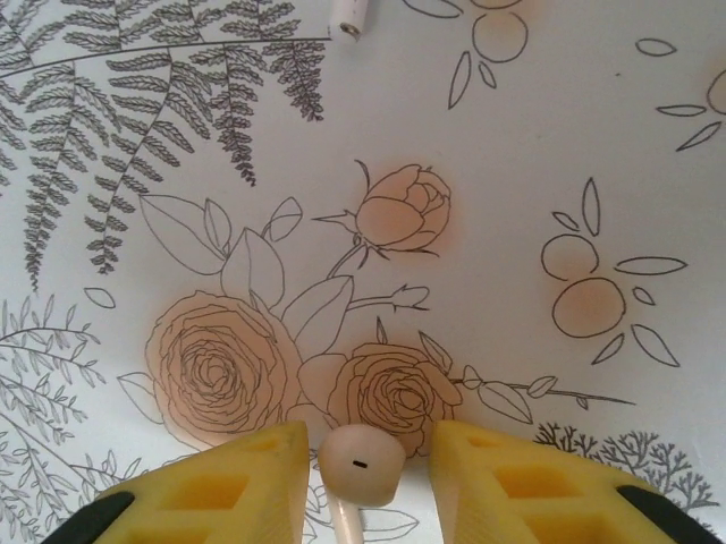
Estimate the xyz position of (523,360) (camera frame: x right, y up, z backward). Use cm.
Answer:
(3.1, -1.7, -8.6)

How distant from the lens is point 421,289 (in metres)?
0.089

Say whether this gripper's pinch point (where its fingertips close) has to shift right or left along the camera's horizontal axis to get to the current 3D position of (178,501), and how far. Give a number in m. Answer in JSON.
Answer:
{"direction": "left", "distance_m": 0.029}

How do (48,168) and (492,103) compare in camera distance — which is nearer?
(492,103)

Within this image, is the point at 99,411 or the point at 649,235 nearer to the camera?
the point at 649,235

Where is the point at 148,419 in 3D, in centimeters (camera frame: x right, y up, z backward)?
(-5.5, -3.7, -11.1)

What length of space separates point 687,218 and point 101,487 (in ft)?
0.491

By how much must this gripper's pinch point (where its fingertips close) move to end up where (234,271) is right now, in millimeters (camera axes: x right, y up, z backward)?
(-30, 36, -5)

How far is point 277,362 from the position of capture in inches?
3.90

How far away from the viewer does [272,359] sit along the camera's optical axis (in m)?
0.099

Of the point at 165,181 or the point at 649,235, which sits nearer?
the point at 649,235

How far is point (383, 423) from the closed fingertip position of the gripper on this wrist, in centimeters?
0.4

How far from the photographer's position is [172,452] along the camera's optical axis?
0.110m

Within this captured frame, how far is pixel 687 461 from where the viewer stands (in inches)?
3.20

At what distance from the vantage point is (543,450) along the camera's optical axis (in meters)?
0.074

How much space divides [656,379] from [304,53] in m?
0.091

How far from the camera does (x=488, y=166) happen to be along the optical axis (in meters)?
0.082

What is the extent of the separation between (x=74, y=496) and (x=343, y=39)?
0.447ft

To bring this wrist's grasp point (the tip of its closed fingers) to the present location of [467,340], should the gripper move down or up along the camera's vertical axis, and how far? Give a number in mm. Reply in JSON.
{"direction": "up", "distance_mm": 22}

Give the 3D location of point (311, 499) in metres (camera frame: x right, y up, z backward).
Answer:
(-0.013, -0.053, -0.102)

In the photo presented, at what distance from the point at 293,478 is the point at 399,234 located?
0.161 ft

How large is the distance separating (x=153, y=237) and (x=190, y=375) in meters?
0.034

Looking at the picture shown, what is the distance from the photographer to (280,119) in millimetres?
90

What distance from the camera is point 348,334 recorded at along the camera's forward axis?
94mm
